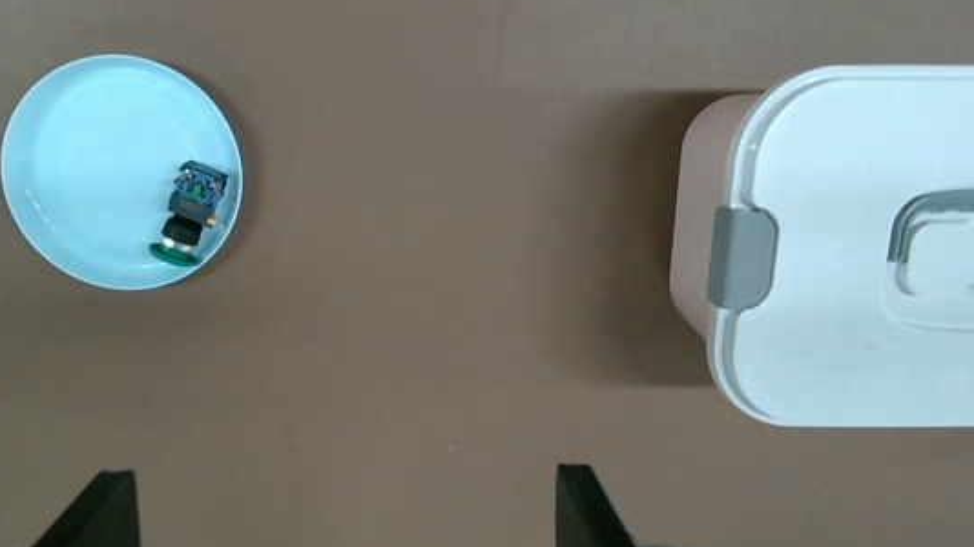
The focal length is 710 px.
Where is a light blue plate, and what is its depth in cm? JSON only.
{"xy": [62, 159], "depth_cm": 55.6}
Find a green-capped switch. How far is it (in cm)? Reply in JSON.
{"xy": [190, 212], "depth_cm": 54.1}
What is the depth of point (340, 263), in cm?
58.5
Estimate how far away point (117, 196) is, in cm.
56.4
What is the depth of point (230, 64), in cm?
54.9
